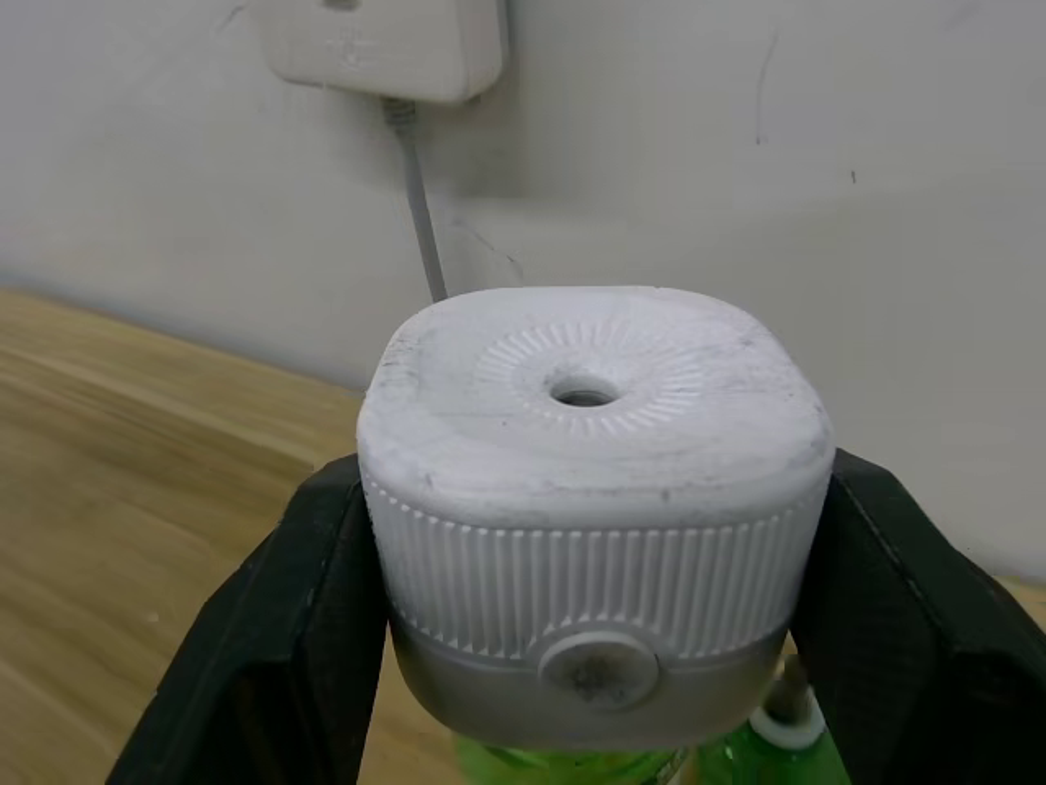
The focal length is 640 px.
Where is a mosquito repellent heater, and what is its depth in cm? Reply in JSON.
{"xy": [590, 489], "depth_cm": 6.2}
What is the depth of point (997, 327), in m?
0.18
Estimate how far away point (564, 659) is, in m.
0.07
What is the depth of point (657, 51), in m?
0.18
